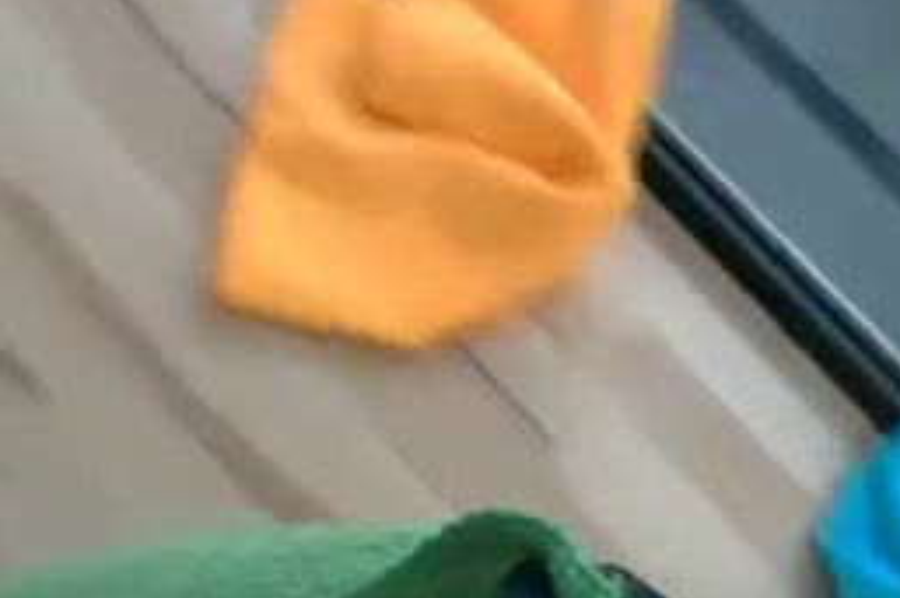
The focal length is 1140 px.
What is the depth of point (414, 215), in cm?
47.7
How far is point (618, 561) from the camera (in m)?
0.454
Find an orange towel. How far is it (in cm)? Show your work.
Pixel: (446, 124)
Edge pixels: (260, 94), (630, 173)
Apparent span = √((630 − 260)² + (173 − 94)²) = 378 px
Actual span ≈ 16.2 cm
Depth = focal length × actual span / apparent span = 1140 × 16.2 / 378 = 48.9 cm
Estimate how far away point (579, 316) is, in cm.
49.7
